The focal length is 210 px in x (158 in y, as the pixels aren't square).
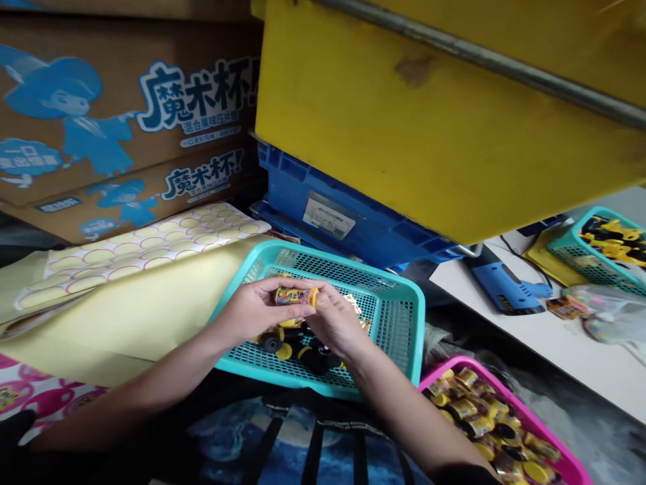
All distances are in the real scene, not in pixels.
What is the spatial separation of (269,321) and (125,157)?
35.1cm

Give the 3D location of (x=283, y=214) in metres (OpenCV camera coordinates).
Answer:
(-0.102, -0.092, 0.519)

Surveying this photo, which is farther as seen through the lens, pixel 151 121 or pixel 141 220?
pixel 141 220

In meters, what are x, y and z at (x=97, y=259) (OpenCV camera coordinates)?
(-0.409, 0.040, 0.335)

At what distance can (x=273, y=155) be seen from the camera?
0.326 meters

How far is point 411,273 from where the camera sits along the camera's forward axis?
0.800 m

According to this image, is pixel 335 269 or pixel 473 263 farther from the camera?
pixel 473 263

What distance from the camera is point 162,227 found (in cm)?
42.9

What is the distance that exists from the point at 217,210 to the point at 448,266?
0.621 metres

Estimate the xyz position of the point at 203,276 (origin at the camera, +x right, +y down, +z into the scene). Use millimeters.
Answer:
(-220, 81, 361)

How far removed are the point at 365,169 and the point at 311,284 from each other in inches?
7.43

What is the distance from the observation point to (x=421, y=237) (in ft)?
1.068

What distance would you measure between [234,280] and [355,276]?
244 millimetres

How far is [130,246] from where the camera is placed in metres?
0.373

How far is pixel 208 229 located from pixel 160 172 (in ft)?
0.519

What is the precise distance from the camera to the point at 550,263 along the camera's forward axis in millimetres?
714

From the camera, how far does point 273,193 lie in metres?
0.456

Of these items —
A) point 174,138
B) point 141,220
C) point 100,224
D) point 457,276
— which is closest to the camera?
point 174,138

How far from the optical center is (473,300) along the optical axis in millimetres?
555

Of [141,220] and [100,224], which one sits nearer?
[100,224]

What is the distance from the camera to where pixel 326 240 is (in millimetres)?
498

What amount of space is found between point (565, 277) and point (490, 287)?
331 millimetres

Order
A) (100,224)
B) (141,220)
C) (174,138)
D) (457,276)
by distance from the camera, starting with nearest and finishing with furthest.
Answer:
1. (174,138)
2. (100,224)
3. (141,220)
4. (457,276)
